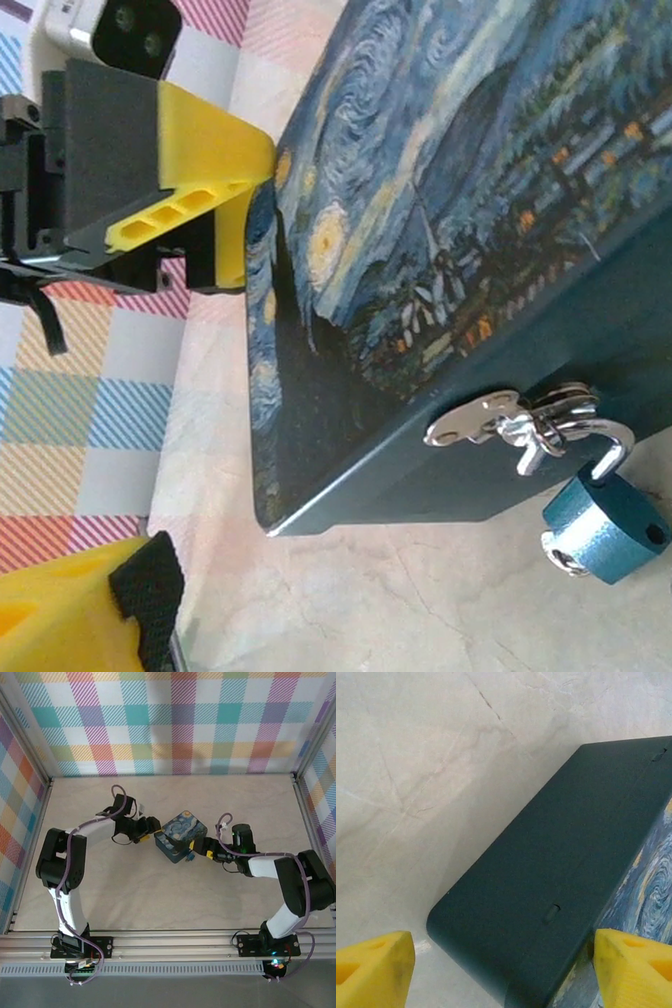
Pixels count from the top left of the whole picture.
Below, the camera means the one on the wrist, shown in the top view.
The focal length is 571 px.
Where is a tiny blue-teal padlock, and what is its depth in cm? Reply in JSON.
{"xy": [603, 523], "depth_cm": 12.9}
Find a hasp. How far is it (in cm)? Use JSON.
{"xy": [517, 416], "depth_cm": 10.5}
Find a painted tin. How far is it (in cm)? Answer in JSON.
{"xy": [538, 159], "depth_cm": 8.5}
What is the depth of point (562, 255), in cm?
7.8
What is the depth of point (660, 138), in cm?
6.7
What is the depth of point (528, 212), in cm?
8.5
